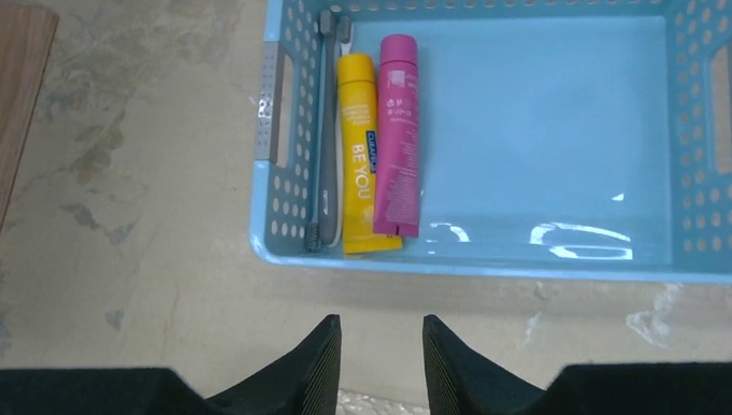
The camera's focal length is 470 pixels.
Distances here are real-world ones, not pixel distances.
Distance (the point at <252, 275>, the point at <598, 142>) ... 28.7cm.
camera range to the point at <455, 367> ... 9.1cm.
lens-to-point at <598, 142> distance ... 33.8cm.
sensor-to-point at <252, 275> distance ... 37.9cm.
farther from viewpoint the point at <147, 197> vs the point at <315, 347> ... The point at <147, 197>.
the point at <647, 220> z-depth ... 32.6cm.
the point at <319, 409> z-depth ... 8.5cm.
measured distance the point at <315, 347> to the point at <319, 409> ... 2.2cm.
